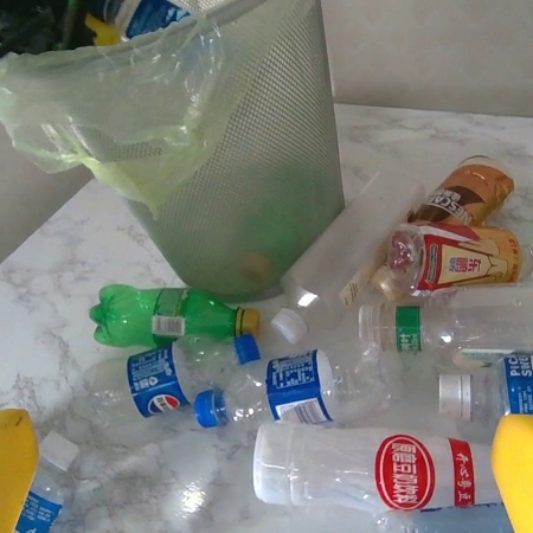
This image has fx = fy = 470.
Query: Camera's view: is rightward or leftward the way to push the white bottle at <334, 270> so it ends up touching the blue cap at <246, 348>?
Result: leftward
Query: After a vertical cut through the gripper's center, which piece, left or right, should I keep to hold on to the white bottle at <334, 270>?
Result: right
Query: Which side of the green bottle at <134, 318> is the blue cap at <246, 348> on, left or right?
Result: right
